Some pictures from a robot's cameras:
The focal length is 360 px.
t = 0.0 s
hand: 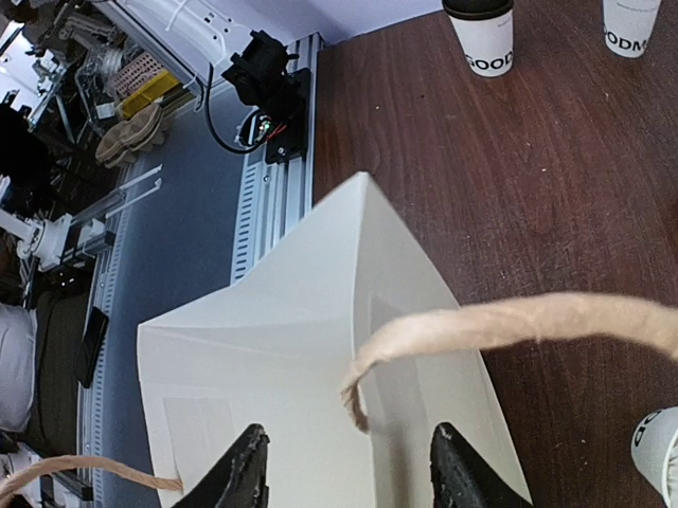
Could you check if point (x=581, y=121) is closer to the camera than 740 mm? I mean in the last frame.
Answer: Yep
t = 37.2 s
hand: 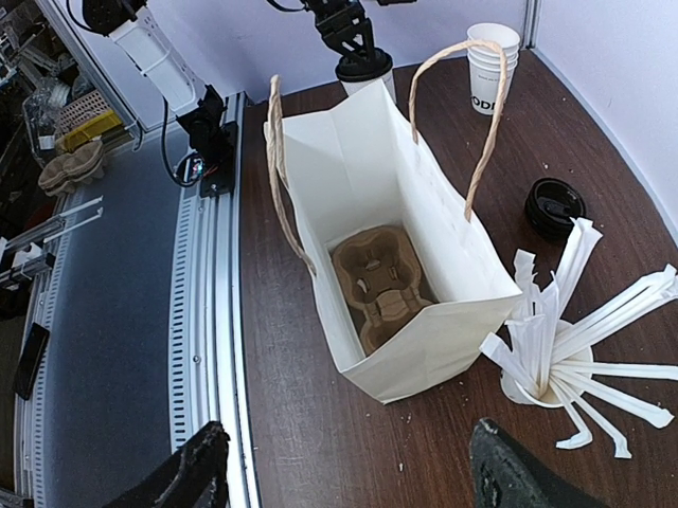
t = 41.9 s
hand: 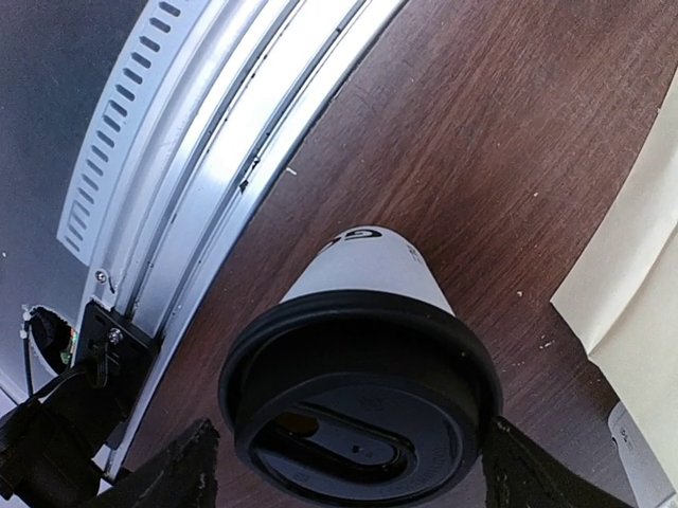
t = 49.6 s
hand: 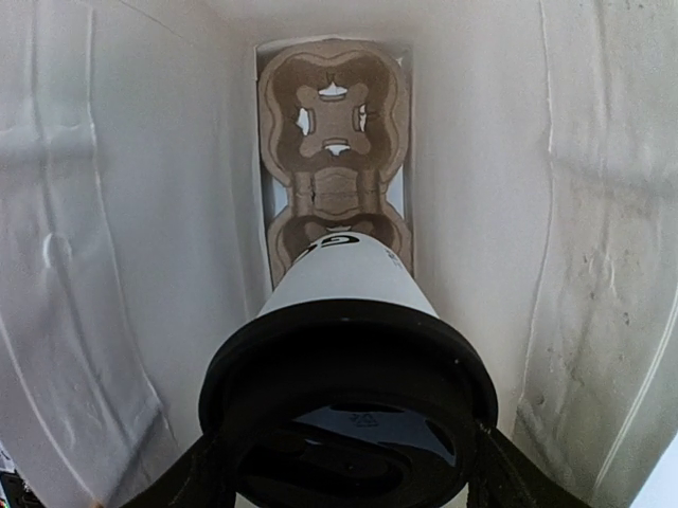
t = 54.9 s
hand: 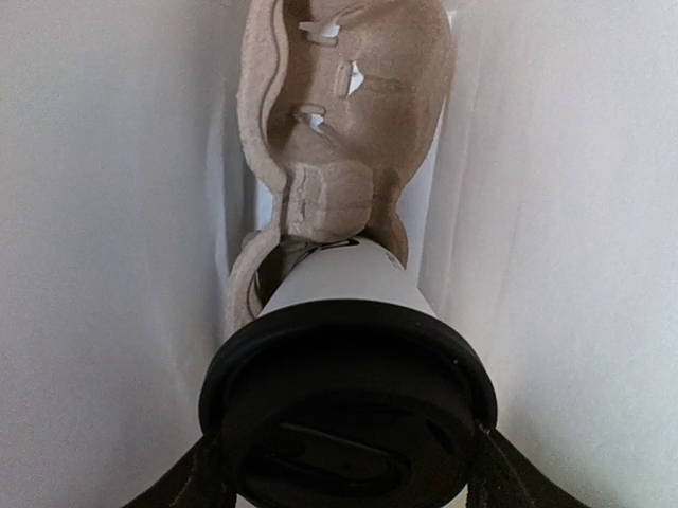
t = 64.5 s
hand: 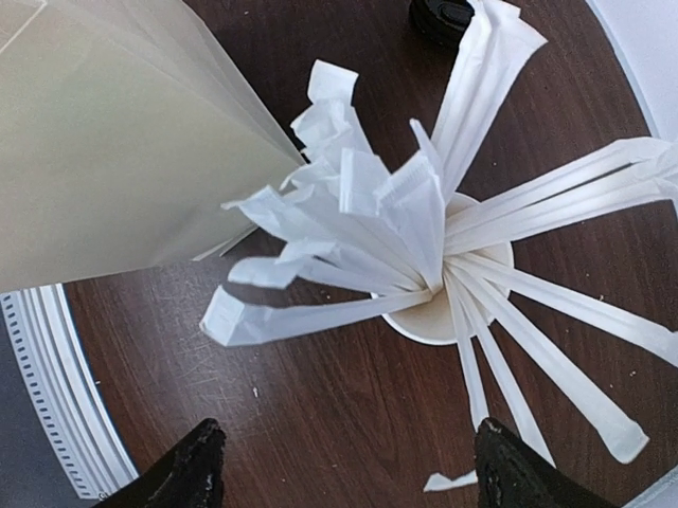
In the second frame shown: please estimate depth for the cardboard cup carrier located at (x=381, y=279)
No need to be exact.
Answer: Approx. 488 mm
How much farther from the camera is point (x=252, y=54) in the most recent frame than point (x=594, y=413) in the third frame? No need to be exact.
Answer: 77 mm
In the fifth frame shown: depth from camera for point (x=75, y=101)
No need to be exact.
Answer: Approx. 136 mm
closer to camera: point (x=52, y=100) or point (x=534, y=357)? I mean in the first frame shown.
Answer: Point (x=534, y=357)
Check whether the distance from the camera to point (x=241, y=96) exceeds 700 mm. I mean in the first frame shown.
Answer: Nope
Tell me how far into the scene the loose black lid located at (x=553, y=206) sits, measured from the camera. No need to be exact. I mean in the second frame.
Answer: Approx. 457 mm
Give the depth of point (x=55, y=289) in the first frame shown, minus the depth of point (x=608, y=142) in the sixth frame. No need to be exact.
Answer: 474 mm
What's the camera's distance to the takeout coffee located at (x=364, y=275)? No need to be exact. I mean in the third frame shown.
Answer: Approx. 113 mm
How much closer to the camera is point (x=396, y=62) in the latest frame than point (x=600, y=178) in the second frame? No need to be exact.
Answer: 187 mm
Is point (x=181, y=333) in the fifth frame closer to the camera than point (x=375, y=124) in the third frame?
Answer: Nope
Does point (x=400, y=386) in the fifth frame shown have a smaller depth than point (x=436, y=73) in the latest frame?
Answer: Yep
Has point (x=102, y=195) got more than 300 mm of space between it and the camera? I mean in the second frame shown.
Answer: Yep
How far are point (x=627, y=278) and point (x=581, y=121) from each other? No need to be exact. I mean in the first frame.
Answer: Approx. 195 mm
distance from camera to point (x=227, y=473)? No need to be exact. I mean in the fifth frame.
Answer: Approx. 75 mm
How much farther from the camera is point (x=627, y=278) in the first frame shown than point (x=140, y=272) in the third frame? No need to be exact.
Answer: 55 mm
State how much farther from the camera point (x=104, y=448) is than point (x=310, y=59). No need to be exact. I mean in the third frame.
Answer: Approx. 153 mm
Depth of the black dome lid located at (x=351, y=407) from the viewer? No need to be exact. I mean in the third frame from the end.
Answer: Approx. 70 mm
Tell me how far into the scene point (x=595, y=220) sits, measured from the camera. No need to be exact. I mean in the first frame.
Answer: Approx. 306 mm
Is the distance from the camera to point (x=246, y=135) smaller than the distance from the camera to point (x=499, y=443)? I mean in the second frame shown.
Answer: Nope
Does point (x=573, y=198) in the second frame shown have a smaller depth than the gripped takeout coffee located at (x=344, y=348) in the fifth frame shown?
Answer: Nope
